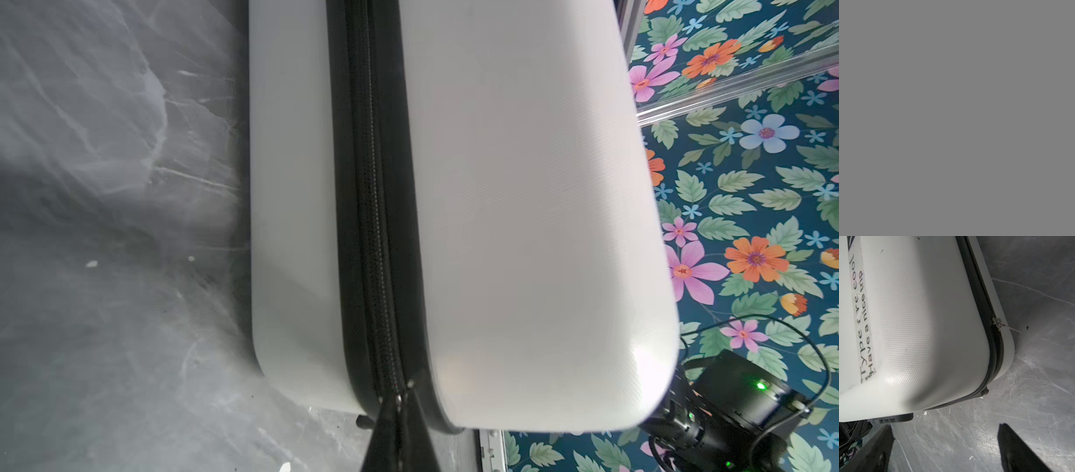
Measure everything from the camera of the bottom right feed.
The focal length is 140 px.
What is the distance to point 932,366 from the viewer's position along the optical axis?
8.6 cm

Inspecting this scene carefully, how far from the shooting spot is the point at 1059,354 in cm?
21.3

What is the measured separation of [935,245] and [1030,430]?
25.6 centimetres

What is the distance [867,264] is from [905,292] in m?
0.048

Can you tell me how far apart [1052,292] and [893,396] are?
0.244 m

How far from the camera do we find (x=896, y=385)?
0.284 feet

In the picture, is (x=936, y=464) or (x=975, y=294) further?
(x=936, y=464)

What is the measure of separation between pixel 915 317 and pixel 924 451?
1.304ft

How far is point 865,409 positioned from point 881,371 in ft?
0.231

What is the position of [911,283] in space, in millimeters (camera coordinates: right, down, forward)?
(-29, -43, 88)

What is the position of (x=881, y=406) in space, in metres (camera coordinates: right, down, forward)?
(-0.058, 0.037, 0.107)

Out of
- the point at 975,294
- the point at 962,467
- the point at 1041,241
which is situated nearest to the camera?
the point at 975,294

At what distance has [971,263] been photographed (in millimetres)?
145

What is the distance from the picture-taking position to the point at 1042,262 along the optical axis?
0.227 m

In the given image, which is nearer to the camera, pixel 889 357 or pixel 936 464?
pixel 889 357

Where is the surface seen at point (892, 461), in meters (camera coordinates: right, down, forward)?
(-0.218, 0.336, 0.475)

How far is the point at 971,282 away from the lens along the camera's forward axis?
13.6 centimetres

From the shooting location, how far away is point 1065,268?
0.210 metres

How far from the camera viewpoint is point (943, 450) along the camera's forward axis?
0.339 meters

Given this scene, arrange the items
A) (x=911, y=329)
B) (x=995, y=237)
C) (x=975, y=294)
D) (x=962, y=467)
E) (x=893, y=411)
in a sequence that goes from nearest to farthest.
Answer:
(x=911, y=329) < (x=893, y=411) < (x=975, y=294) < (x=995, y=237) < (x=962, y=467)

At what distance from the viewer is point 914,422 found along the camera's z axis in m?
0.410

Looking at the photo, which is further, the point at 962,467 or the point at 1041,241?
the point at 962,467

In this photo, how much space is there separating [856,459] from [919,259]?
10.8 centimetres
